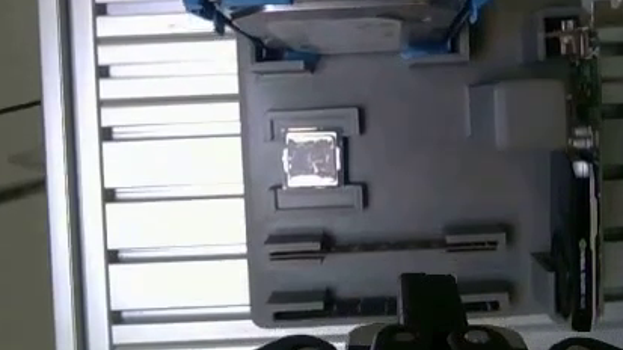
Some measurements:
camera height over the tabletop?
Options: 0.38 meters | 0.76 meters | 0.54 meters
0.38 meters

